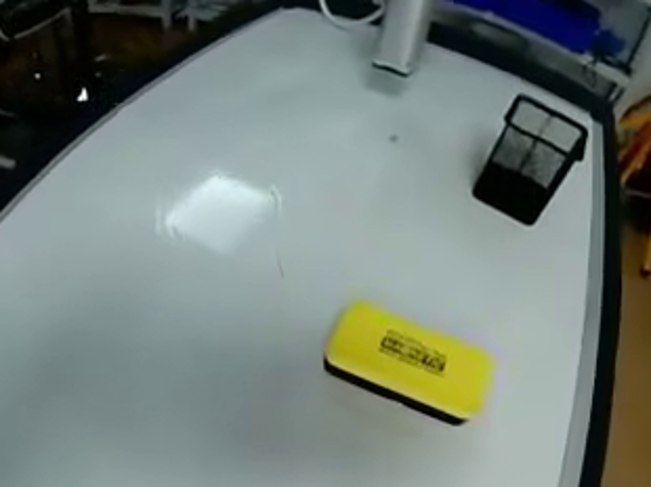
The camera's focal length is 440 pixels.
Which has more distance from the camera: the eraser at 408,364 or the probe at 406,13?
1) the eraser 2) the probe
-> 2
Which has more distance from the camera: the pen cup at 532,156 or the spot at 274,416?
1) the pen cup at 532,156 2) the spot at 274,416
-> 1
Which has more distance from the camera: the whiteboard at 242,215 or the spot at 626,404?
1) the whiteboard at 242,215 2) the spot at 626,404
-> 2
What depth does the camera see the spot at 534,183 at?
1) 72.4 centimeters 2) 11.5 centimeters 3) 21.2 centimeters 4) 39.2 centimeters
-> 4
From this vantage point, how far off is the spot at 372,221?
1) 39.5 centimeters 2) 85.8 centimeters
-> 1
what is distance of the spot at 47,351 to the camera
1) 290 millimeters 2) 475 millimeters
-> 1
